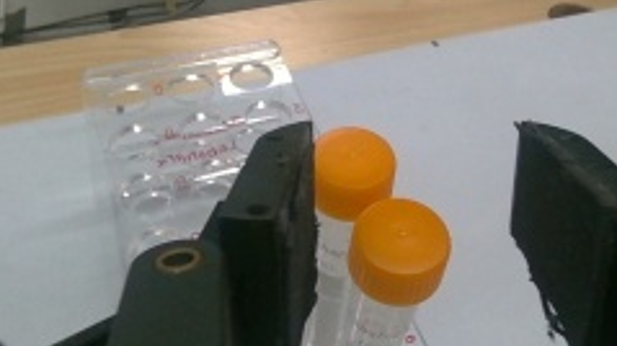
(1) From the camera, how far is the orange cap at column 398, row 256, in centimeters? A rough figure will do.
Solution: Close to 11 centimeters.
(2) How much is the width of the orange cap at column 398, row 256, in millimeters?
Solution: Approximately 20 millimeters.
